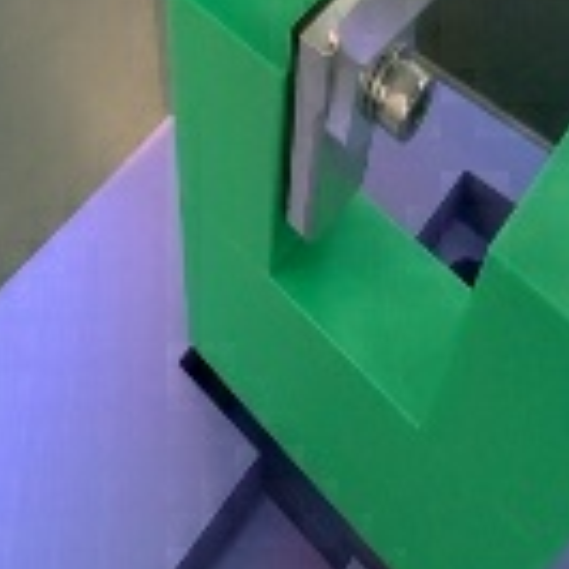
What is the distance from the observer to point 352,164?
142 mm

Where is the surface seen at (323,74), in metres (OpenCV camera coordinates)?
(0.006, -0.027, 0.113)

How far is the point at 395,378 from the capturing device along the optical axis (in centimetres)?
14.7

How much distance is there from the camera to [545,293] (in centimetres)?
10.2

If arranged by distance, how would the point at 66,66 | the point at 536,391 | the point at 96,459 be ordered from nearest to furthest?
the point at 536,391, the point at 96,459, the point at 66,66

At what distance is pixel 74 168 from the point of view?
1.051ft

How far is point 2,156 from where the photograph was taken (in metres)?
0.326

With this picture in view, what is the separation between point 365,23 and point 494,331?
0.044 m

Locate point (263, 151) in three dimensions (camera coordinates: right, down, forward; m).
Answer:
(-0.004, -0.020, 0.132)

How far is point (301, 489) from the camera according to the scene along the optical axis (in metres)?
0.209

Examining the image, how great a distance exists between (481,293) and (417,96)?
0.087ft

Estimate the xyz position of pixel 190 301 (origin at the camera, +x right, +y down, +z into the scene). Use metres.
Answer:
(-0.027, 0.004, 0.191)

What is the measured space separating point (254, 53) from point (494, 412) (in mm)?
64

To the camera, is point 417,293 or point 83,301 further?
point 83,301

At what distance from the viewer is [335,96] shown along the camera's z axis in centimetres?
11.7

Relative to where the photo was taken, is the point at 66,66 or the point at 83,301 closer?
the point at 83,301

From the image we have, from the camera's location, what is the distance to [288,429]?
0.189 meters

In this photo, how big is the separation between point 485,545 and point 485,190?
122 mm

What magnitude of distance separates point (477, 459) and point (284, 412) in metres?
0.064

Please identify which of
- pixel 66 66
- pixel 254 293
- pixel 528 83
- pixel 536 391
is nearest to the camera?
pixel 536 391

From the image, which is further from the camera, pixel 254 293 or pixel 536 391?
pixel 254 293

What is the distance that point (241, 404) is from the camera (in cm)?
22.0

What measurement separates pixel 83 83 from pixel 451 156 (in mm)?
200
